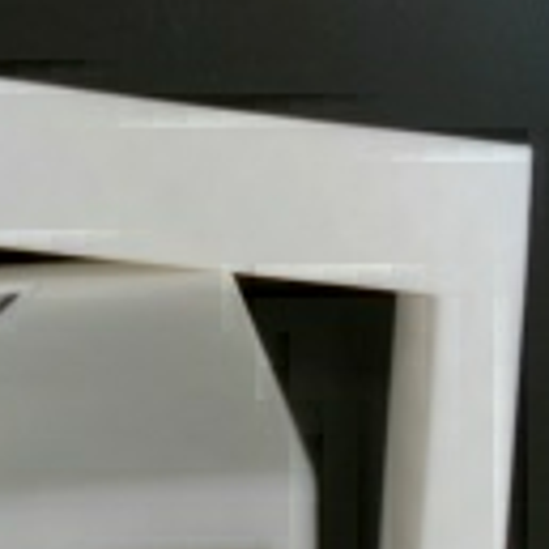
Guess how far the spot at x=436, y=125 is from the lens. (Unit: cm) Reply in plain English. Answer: It's about 18.6 cm away.
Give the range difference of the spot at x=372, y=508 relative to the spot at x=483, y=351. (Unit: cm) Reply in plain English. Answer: by 3.1 cm
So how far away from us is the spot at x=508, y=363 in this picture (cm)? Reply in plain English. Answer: About 15.9 cm from the camera.
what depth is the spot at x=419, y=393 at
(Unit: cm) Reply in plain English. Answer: Close to 16.2 cm.
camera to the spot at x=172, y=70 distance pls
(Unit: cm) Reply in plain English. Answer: 17.5 cm.
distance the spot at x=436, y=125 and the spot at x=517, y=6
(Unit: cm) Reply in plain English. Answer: 2.8 cm
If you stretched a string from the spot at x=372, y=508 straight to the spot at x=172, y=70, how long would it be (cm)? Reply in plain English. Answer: About 8.7 cm, straight-line.
